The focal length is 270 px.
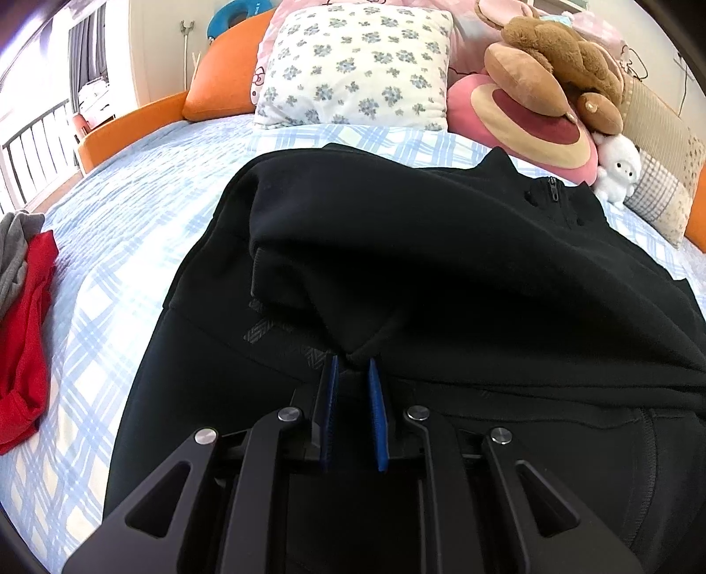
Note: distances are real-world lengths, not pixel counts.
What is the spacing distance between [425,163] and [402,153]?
0.04 metres

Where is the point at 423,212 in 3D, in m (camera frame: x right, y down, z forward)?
(0.021, -0.025, 0.078)

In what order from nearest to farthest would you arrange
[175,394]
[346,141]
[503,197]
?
[175,394]
[503,197]
[346,141]

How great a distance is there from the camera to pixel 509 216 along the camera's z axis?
0.08 m

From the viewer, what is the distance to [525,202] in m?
0.24

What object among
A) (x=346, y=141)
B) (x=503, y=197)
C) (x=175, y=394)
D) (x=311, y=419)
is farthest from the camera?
(x=346, y=141)

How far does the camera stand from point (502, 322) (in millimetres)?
115

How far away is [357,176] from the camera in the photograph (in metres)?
0.08

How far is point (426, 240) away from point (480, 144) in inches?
18.47

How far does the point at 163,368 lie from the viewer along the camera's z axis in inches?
4.30

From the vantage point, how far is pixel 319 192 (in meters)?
0.08

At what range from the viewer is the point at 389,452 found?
0.204ft

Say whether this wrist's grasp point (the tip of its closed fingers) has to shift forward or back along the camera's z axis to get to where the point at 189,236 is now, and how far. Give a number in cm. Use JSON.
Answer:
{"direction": "forward", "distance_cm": 8.6}

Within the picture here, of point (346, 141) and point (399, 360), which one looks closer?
point (399, 360)

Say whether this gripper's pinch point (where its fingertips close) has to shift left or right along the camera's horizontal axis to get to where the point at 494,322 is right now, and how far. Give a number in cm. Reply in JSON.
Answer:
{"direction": "right", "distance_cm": 6.6}

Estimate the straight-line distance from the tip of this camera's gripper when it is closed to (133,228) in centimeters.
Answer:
31.4

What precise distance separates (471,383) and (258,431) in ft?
0.28

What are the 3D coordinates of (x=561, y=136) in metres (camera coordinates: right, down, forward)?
(0.367, -0.277, 0.308)

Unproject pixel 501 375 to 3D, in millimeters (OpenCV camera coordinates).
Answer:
(64, 36, 102)

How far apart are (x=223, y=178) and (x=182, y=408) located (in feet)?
0.96

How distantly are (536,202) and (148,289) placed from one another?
0.39 m

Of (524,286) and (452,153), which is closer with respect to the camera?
(524,286)

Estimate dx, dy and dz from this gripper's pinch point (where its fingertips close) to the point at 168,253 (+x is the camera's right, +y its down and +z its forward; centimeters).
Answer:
(-17.0, -7.3, 7.4)

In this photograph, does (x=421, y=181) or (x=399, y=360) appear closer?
(x=421, y=181)

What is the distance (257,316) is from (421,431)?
0.10m

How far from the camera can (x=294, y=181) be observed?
8.8 centimetres

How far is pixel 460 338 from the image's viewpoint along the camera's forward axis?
116 mm
